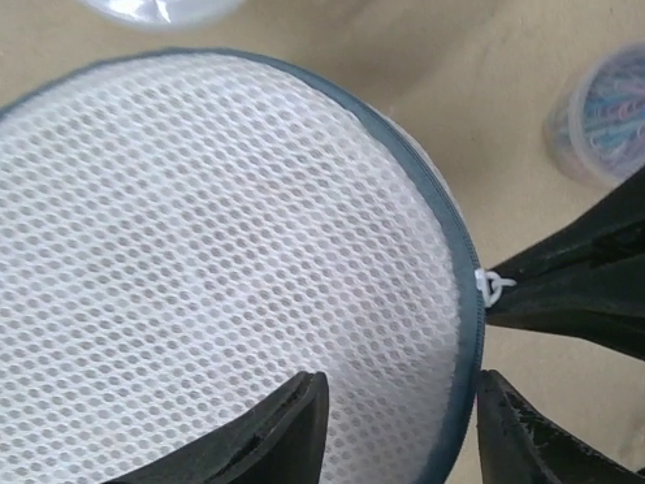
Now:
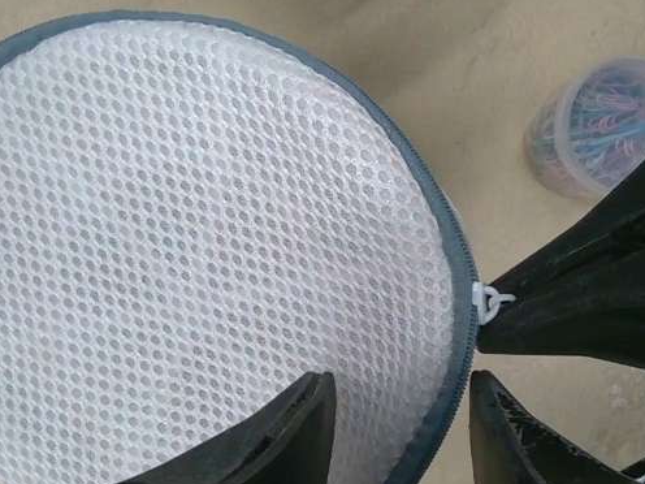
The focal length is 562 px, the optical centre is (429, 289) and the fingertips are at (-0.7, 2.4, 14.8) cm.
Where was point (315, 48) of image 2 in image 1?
[322, 56]
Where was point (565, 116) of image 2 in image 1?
[578, 108]
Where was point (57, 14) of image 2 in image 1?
[72, 50]
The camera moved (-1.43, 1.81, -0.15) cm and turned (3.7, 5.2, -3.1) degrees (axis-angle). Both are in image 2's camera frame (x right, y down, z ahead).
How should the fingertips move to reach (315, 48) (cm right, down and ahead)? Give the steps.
In image 1: (322, 56)
Lens distortion: small
Without the rotation = (322, 56) rotated by (-3.7, -5.2, 3.1) degrees = (283, 86)
Shift in y = 86 - 48 = 38 px
Pixels from centre = 86 - 289 = -203 px
Depth = (focal length * move down - pixels from centre * move ahead) / shift = (562 * 1.81 - (-203) * (-0.15)) / 38 = (1017.22 - 30.45) / 38 = 986.77 / 38 = 26.0 cm
Right of the camera = (x - centre x) * depth / focal length = (315 - 429) * 26.0 / 562 = -5.3 cm
Down from the camera = (y - centre y) * depth / focal length = (48 - 289) * 26.0 / 562 = -11.1 cm
From the fingertips = (right, down, depth) - fingertips = (-5.3, -11.1, 26.0) - (-0.7, 2.4, 14.8) = (-4.6, -13.5, 11.2) cm
Would the fingertips close on that exact spot? no
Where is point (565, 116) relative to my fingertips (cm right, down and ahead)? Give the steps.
In image 1: (578, 108)
Lens distortion: small
Without the rotation = (578, 108) rotated by (-3.7, -5.2, 3.1) degrees = (531, 157)
Shift in y = 157 - 116 = 41 px
Pixels from centre = 157 - 289 = -132 px
Depth = (focal length * move down - pixels from centre * move ahead) / shift = (562 * 1.81 - (-132) * (-0.15)) / 41 = (1017.22 - 19.8) / 41 = 997.42 / 41 = 24.3 cm
Right of the camera = (x - centre x) * depth / focal length = (565 - 429) * 24.3 / 562 = 5.9 cm
Down from the camera = (y - centre y) * depth / focal length = (116 - 289) * 24.3 / 562 = -7.5 cm
From the fingertips = (right, down, depth) - fingertips = (5.9, -7.5, 24.3) - (-0.7, 2.4, 14.8) = (6.6, -9.9, 9.5) cm
Would the fingertips close on that exact spot? no
